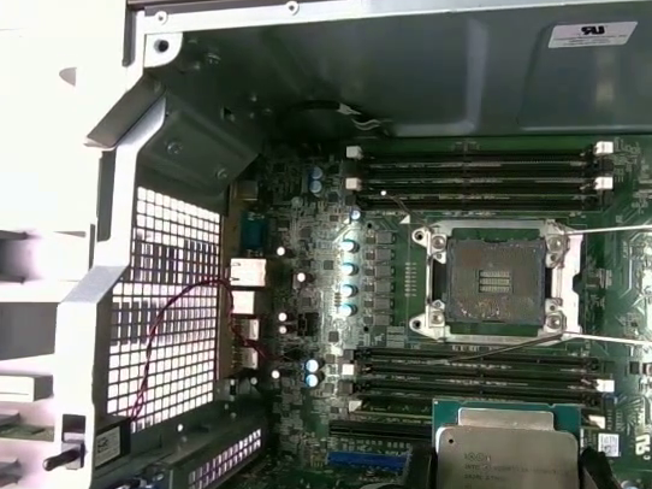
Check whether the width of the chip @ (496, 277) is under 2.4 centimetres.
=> no
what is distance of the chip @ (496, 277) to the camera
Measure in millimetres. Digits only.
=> 241
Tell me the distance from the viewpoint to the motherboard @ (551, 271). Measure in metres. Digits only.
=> 0.237
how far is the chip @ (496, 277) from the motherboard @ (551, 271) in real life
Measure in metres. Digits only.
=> 0.027
